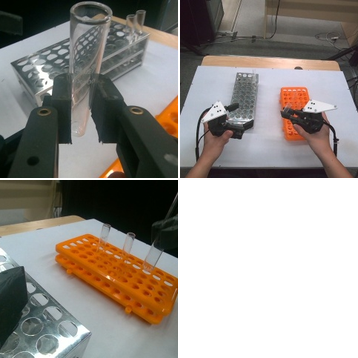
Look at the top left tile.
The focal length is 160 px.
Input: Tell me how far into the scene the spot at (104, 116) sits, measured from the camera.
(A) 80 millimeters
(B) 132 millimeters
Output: A
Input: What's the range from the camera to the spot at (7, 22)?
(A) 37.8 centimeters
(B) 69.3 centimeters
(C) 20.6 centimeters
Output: C
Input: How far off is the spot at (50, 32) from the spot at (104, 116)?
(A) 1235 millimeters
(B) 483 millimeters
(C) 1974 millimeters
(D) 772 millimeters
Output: B
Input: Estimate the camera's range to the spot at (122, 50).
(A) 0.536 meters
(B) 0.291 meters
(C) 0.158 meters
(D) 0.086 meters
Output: B
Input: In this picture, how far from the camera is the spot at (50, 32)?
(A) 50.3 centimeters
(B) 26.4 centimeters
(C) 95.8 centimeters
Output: A
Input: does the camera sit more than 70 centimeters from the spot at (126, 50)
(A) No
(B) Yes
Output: A
